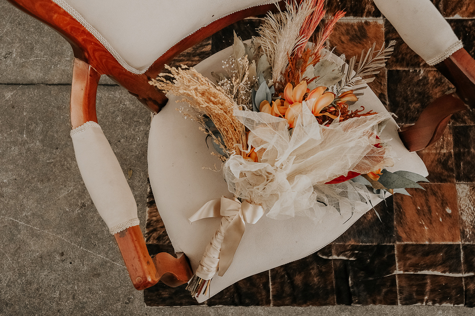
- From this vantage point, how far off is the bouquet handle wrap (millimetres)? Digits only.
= 692
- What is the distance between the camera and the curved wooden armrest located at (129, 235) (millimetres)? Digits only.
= 612
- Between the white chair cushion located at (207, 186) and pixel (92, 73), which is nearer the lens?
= pixel (92, 73)
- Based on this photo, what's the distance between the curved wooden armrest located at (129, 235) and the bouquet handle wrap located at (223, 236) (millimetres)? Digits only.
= 179
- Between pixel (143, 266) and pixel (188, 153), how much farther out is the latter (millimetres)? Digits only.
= 152
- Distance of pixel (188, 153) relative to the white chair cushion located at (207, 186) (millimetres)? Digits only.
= 80
